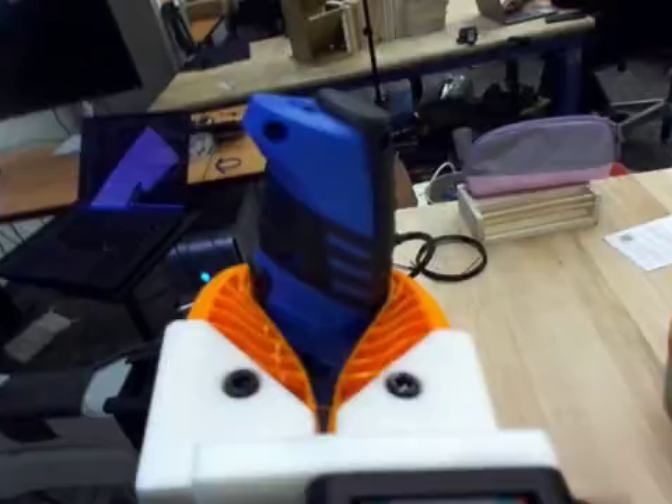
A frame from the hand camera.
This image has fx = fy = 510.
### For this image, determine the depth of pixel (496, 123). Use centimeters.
About 280.4 centimeters

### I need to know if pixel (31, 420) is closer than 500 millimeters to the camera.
Yes

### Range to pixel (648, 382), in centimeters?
About 57.6 centimeters

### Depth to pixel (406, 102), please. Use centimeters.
About 324.1 centimeters

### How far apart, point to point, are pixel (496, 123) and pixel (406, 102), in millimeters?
About 655 millimeters

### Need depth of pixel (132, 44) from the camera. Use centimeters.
About 284.2 centimeters

